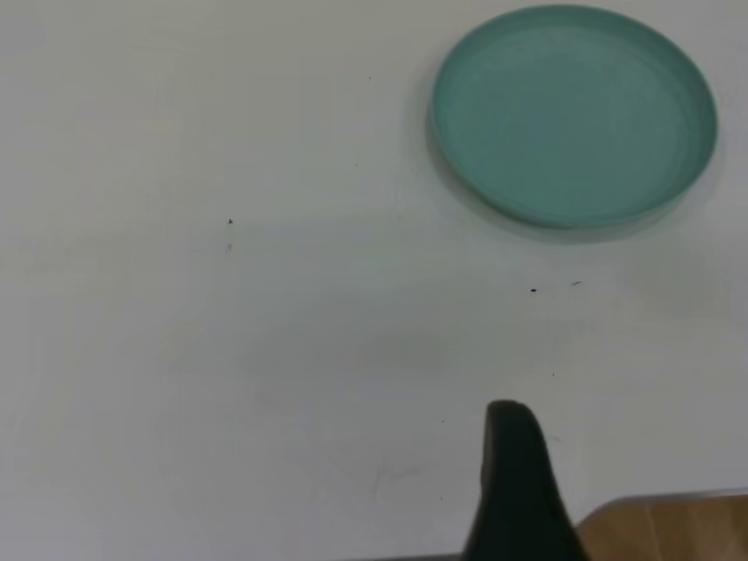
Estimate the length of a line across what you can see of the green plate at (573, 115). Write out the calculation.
True size ≈ 20.1 cm
Edges: (429, 116), (717, 116)
Size in the image = 717 - 429 = 288 px
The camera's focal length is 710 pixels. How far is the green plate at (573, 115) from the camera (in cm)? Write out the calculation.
Distance from the camera = focal length · true size / size in the image = 710 · 20.1 / 288 = 49.6 cm
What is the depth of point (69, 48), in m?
0.569
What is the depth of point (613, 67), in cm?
54.2
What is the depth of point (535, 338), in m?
0.454
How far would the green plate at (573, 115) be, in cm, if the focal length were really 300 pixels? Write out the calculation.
Distance from the camera = focal length · true size / size in the image = 300 · 20.1 / 288 = 20.9 cm
